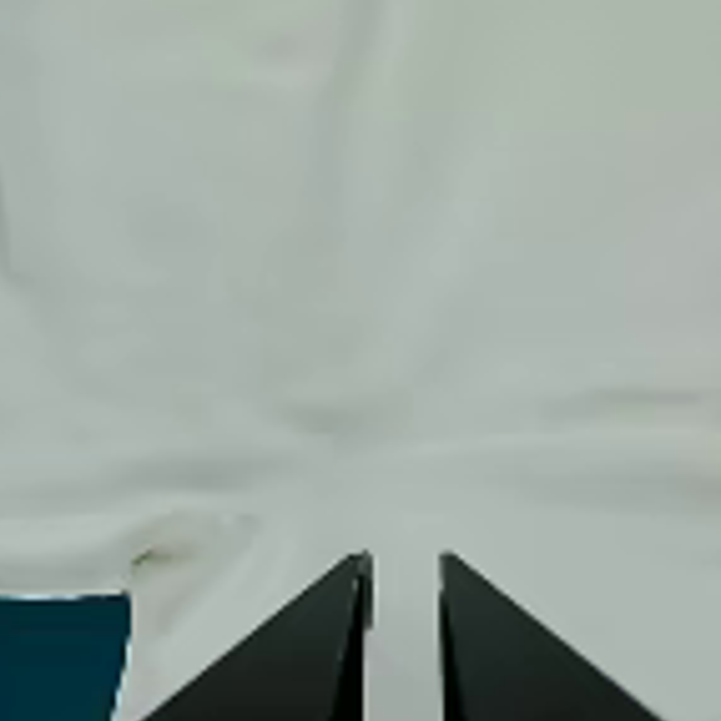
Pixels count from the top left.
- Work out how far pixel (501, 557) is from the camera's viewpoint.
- 35 centimeters
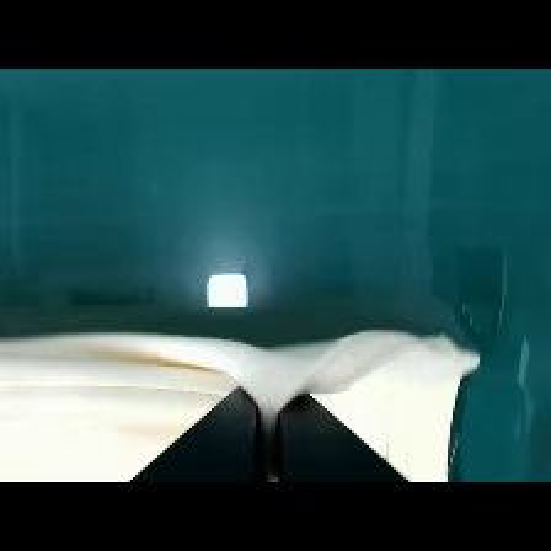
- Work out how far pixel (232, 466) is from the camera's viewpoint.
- 11 centimeters
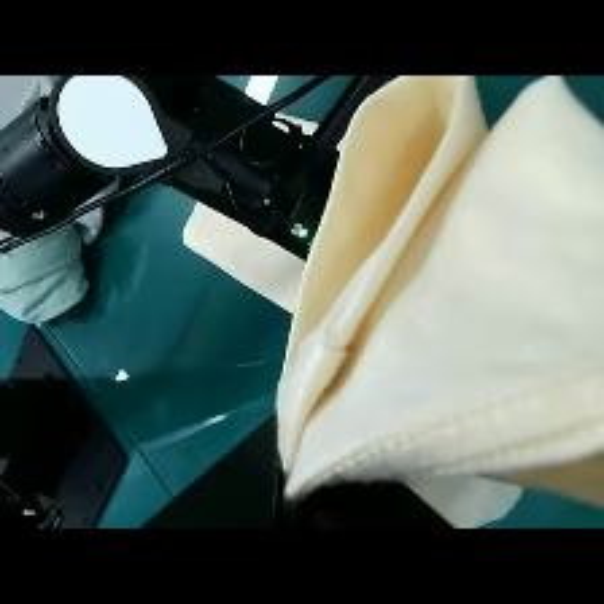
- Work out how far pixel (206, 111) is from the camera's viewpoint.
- 34 centimeters
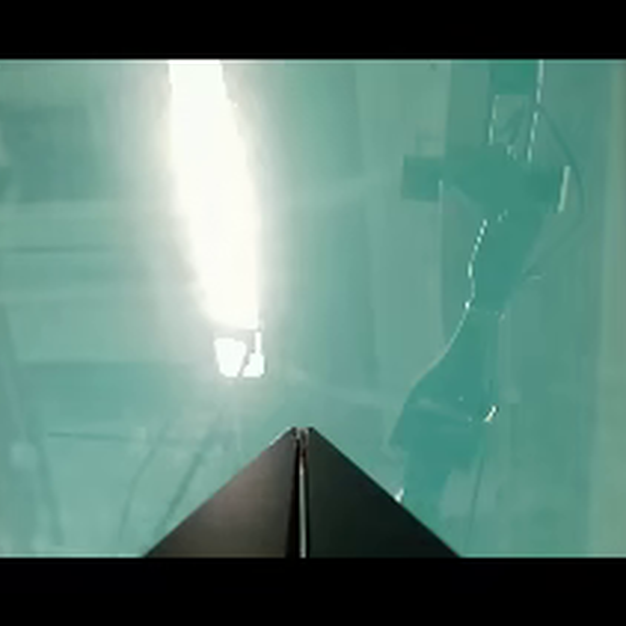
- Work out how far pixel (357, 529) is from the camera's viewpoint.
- 11 centimeters
